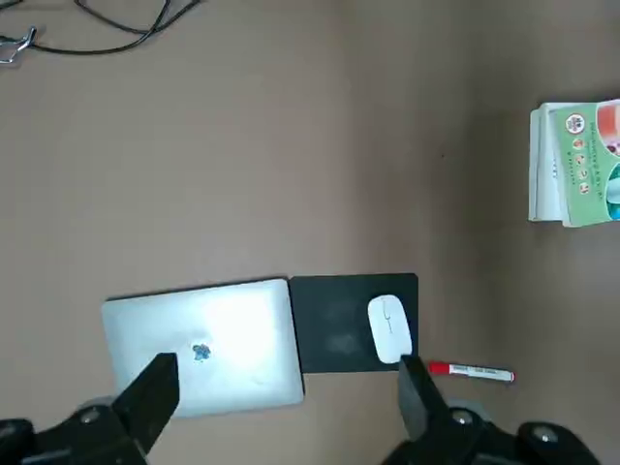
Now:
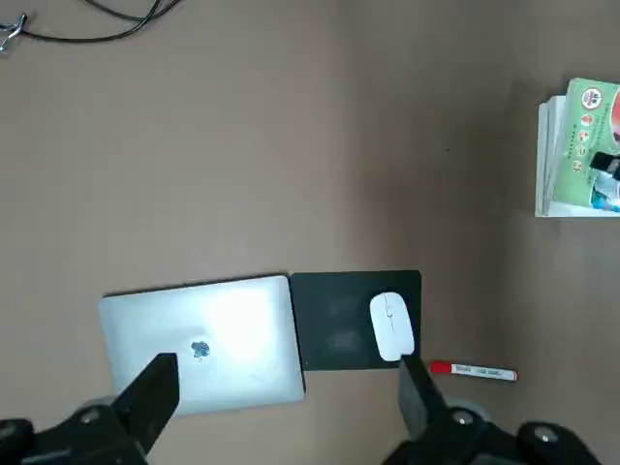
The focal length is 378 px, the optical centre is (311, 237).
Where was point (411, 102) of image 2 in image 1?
[406, 109]
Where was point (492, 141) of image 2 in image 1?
[485, 147]
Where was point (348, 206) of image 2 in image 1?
[345, 211]
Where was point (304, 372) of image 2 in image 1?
[304, 374]
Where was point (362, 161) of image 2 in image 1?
[359, 166]
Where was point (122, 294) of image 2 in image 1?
[125, 298]
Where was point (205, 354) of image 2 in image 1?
[206, 356]
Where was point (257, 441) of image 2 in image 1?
[257, 443]
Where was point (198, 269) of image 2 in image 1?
[199, 273]
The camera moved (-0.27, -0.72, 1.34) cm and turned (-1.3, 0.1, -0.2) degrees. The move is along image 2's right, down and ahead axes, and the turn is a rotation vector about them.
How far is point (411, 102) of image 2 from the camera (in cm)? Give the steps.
Same point in image 1: (406, 109)
Lens distortion: small
Without the rotation = (406, 109) rotated by (1.3, -0.1, 0.2) degrees = (407, 100)
Parallax in x = 407 - 411 = -4 px, too small to triangulate
Depth ≈ 56.7 cm
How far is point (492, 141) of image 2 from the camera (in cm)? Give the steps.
Same point in image 1: (485, 147)
Lens distortion: small
Without the rotation = (485, 147) rotated by (1.3, -0.1, 0.2) degrees = (486, 139)
Parallax in x = 486 - 492 = -6 px, too small to triangulate
Depth ≈ 57.4 cm
